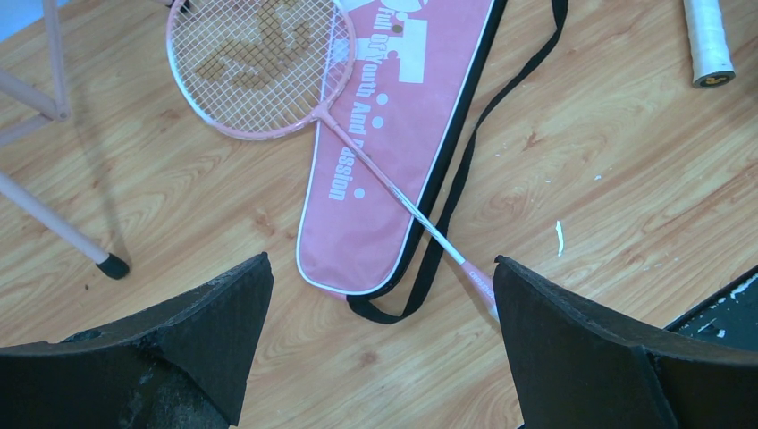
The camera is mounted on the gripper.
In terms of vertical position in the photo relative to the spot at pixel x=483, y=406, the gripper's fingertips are further up.
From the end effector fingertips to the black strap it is 212 mm.
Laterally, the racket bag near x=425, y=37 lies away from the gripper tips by 42 mm right.
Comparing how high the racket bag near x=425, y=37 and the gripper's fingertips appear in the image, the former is higher.
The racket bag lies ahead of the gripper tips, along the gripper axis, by 326 mm.
